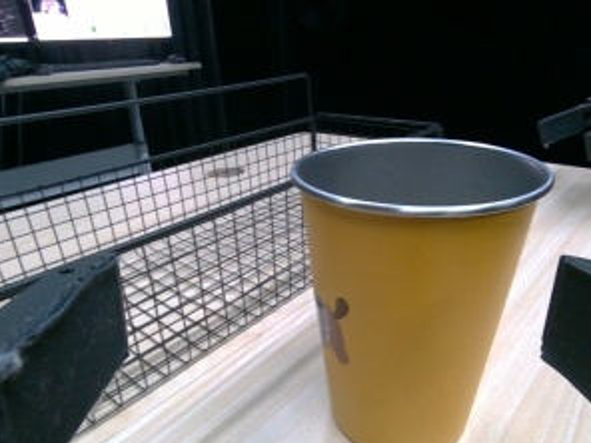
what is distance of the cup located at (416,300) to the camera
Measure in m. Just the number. 0.129
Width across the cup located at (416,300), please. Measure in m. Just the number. 0.066
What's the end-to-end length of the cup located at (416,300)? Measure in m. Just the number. 0.125
